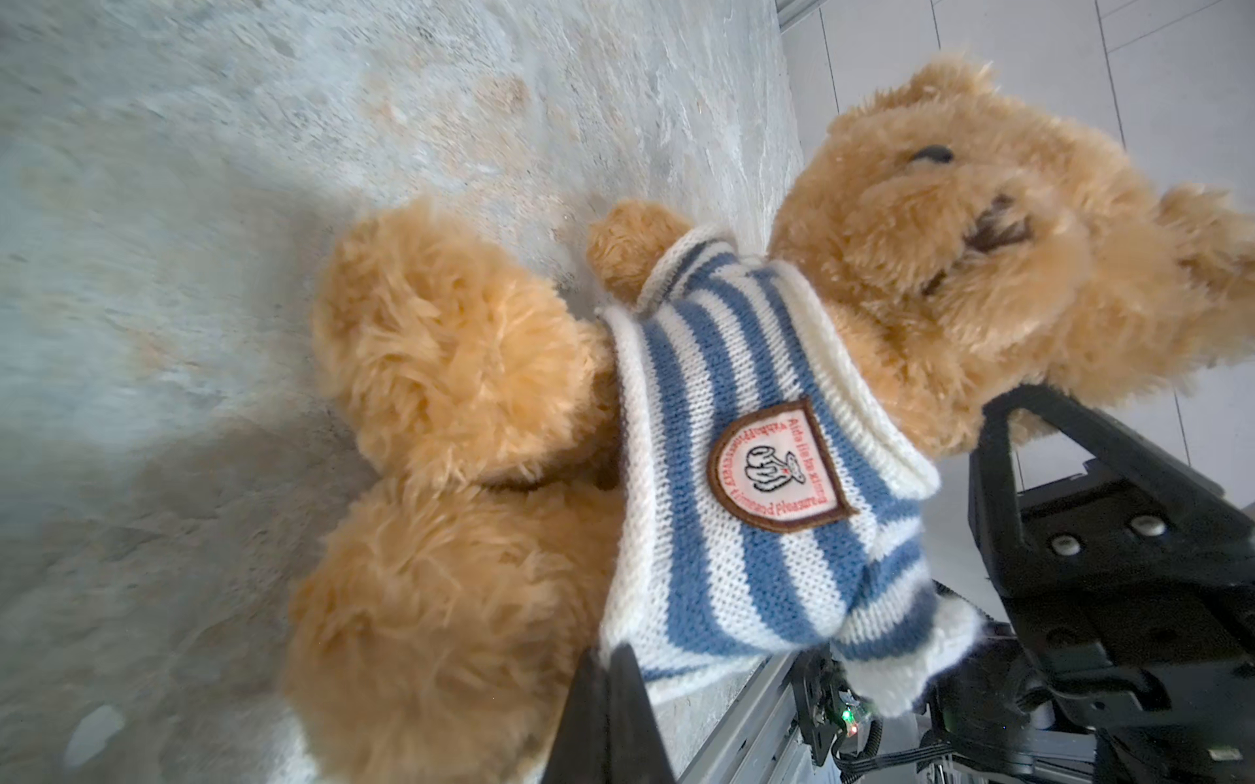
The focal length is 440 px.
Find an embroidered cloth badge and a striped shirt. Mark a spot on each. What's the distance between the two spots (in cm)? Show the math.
Embroidered cloth badge: at (773, 480), depth ≈ 9.2 cm
Striped shirt: at (773, 556), depth ≈ 9.2 cm
Gap in the image plane ≈ 1.5 cm
Depth gap = 9.2 − 9.2 = 0.0 cm
Distance = √(gap in the image plane² + depth gap²) = √(1.5² + 0.0²) = 1.5 cm
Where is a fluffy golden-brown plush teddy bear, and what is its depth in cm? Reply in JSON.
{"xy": [995, 259], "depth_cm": 11.2}
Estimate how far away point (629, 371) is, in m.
0.098
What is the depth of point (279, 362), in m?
0.120
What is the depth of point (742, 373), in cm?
10.0
